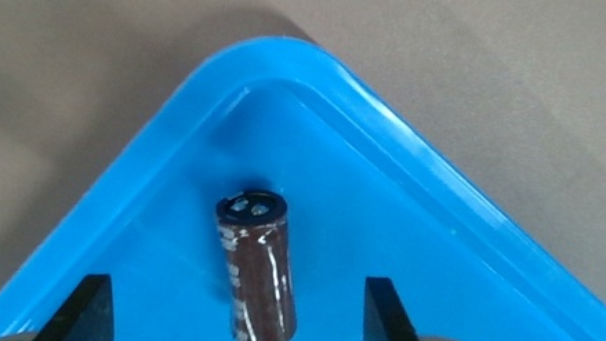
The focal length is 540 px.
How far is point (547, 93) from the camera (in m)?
0.221
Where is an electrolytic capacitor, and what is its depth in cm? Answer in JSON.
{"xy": [256, 269], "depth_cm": 20.7}
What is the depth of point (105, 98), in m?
0.216
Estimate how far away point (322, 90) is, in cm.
18.5
